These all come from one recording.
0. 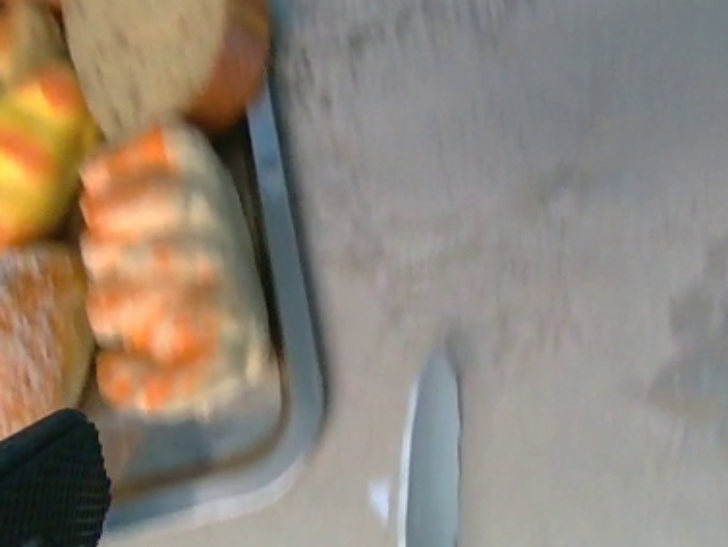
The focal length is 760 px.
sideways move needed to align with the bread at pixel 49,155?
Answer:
left 17.7 centimetres
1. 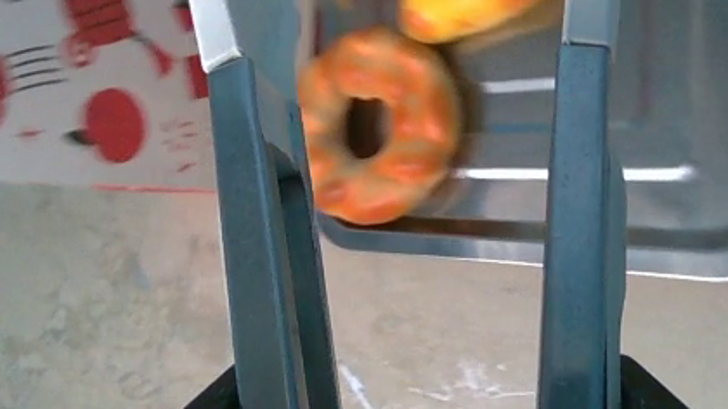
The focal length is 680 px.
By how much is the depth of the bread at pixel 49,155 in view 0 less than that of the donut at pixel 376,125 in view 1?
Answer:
6.7 centimetres
